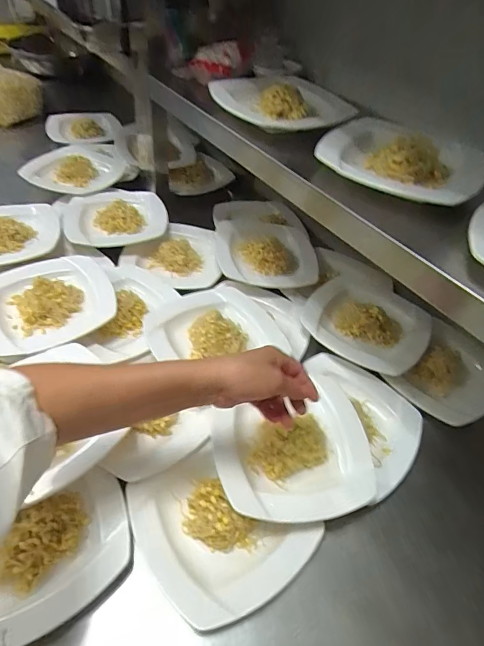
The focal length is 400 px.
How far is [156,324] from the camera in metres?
0.64

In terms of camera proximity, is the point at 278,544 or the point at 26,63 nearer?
the point at 278,544

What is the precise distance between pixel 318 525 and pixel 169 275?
0.50 meters

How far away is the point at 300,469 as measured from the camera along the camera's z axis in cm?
51.2

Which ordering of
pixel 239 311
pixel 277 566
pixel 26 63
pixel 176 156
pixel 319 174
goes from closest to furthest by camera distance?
pixel 277 566 < pixel 319 174 < pixel 239 311 < pixel 176 156 < pixel 26 63

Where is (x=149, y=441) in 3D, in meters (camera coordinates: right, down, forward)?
(-0.125, 0.160, 0.535)

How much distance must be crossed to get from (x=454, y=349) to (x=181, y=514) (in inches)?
19.92

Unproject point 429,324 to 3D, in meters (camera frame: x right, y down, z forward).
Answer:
(0.307, 0.003, 0.649)

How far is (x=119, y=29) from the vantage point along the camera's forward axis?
1.929ft

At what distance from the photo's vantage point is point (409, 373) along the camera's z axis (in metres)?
0.65

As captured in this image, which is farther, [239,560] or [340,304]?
[340,304]

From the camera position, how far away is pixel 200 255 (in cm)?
80.0

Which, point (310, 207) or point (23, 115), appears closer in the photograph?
point (310, 207)

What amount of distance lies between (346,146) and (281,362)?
0.984 ft

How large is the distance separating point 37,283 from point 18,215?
23.0cm

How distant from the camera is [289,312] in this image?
701 mm

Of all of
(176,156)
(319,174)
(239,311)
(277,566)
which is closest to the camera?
(277,566)

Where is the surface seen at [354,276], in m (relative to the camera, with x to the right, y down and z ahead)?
(0.216, -0.090, 0.763)

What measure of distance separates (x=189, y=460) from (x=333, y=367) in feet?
0.87

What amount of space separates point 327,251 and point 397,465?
452 mm

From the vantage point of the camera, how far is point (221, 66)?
2.204 feet

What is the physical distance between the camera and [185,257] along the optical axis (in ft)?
2.56

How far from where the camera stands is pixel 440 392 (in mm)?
640
